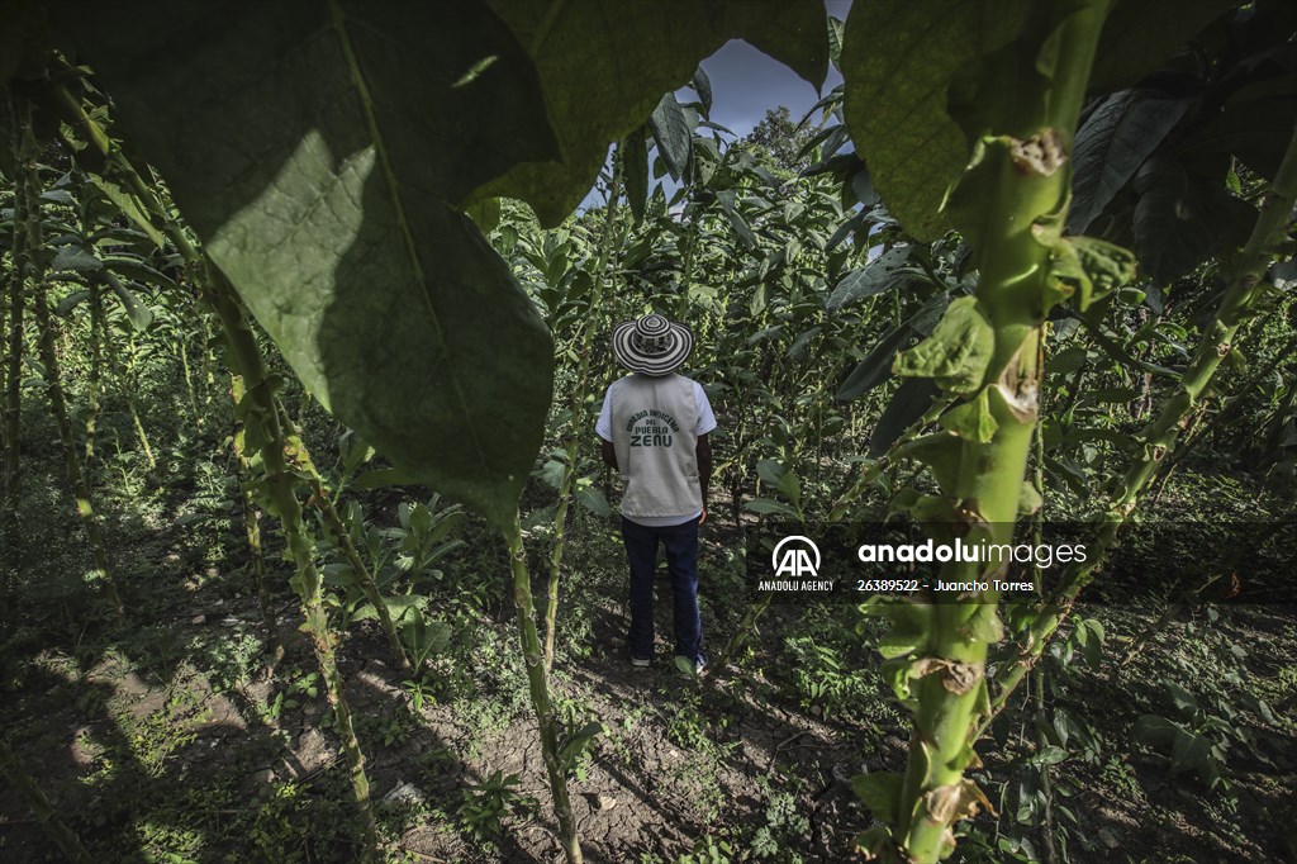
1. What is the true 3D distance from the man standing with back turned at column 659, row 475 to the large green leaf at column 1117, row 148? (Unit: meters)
About 2.531 meters
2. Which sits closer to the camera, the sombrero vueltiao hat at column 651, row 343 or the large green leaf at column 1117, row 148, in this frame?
The large green leaf
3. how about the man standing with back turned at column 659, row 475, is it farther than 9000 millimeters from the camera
Nope
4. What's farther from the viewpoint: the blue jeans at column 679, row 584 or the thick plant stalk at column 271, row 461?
The blue jeans
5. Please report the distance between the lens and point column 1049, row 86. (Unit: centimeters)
About 85.7 centimeters
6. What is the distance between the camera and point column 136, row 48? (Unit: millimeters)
About 816 millimeters
